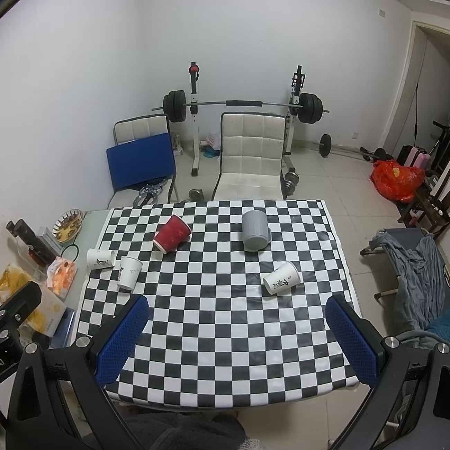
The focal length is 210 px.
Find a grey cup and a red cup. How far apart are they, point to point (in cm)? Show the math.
Grey cup: at (256, 233), depth ≈ 65.0 cm
Red cup: at (175, 232), depth ≈ 66.4 cm
Difference in the image plane ≈ 25.4 cm
Depth difference = 66.4 - 65.0 = 1.4 cm
Distance = √(difference in the image plane² + depth difference²) = √(25.4² + 1.4²) = 25.4 cm
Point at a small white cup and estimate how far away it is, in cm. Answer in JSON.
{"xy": [96, 258], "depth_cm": 59.6}
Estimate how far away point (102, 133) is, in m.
1.077
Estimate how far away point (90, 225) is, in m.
0.759
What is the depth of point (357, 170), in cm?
235.1
